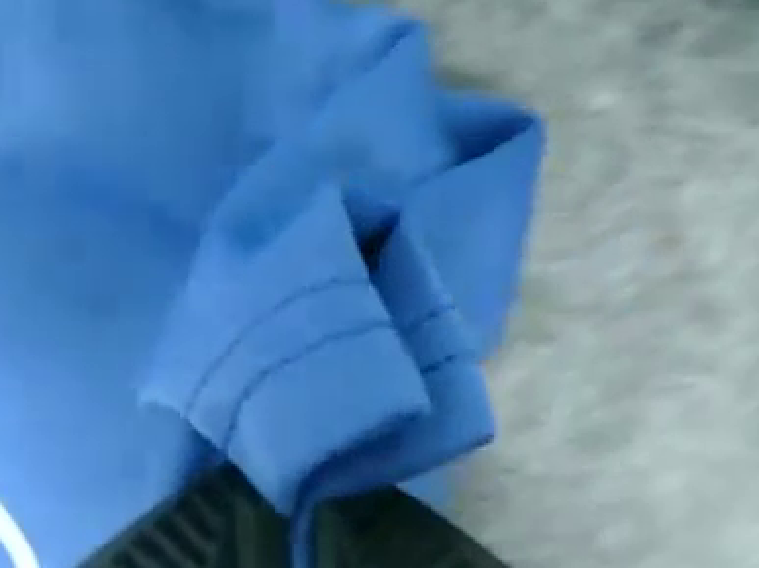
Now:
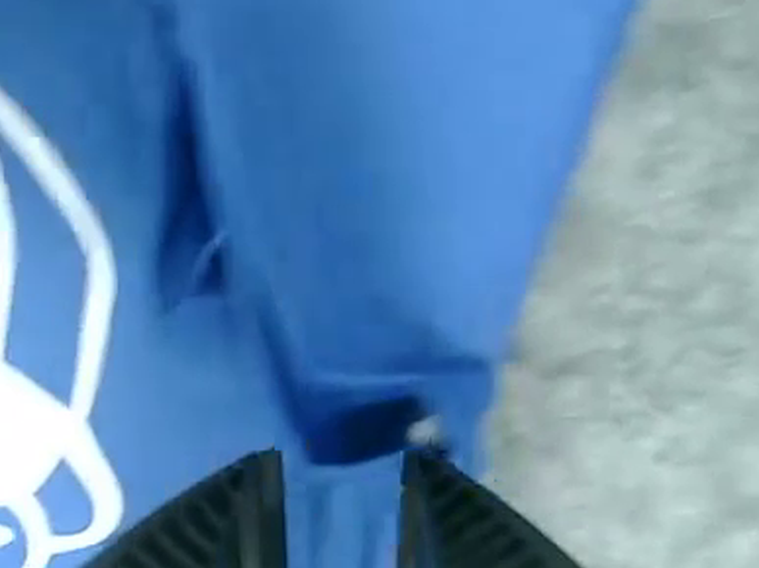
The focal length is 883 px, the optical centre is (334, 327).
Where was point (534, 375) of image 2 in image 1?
out of view
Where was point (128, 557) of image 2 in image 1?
on the gripper
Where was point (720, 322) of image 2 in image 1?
[623, 560]
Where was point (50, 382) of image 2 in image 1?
out of view
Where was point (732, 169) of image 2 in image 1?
[600, 411]
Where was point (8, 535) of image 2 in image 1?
out of view
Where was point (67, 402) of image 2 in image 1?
out of view
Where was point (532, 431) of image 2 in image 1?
out of view
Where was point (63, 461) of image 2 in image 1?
out of view
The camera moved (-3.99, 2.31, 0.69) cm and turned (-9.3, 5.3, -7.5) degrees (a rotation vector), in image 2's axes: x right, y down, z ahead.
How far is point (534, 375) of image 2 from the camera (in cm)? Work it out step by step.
Same point in image 1: out of view, so can't triangulate
Estimated depth ≈ 17.7 cm
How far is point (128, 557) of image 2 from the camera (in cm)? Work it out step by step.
Same point in image 1: it moves with the camera, so can't triangulate
Estimated depth ≈ 10.5 cm
